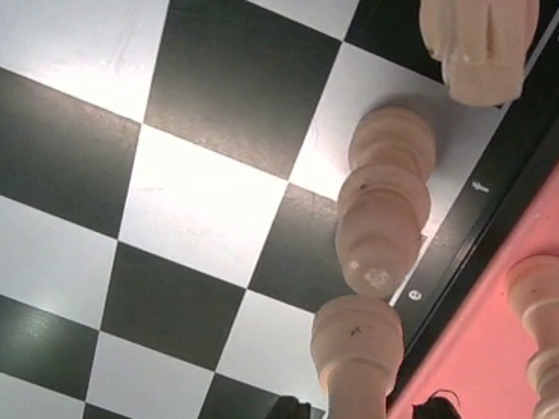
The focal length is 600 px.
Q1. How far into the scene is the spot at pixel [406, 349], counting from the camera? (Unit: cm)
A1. 14.2 centimeters.

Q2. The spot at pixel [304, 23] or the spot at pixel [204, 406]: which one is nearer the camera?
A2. The spot at pixel [304, 23].

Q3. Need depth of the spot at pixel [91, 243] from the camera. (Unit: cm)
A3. 14.5 centimeters.

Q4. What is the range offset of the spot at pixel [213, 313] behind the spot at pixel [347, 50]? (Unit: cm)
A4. 4.1 centimeters.

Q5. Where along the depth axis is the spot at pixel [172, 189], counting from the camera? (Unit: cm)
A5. 13.2 centimeters.

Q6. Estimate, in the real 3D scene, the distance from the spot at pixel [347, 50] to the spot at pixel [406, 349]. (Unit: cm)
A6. 7.4 centimeters.

